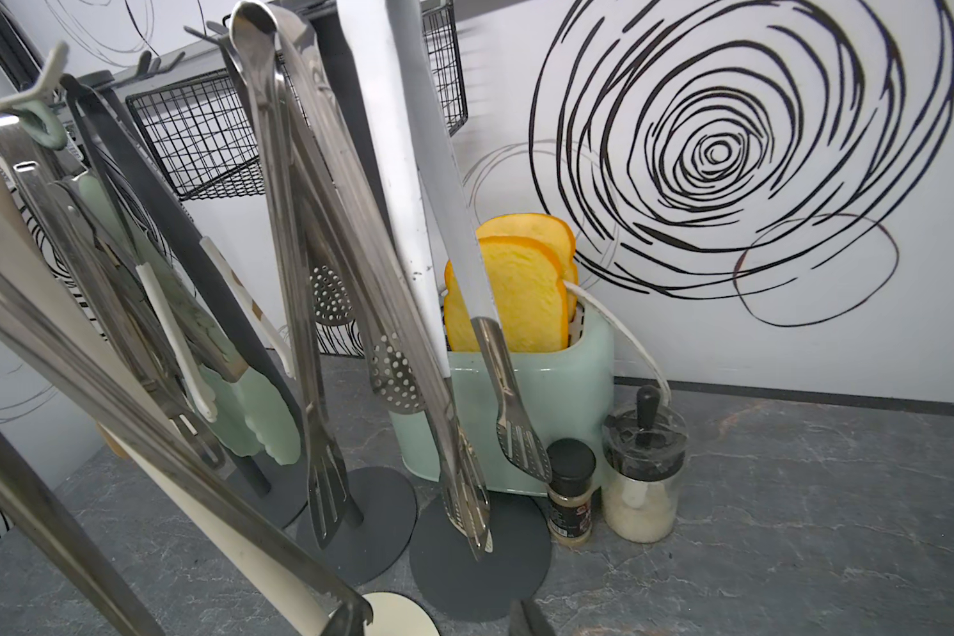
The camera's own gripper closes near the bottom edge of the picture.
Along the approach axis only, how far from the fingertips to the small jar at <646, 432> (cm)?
22.5 centimeters
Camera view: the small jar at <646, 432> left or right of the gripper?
Right
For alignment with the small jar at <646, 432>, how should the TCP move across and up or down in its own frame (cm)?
Right by 16.5 centimeters, down by 10.2 centimeters
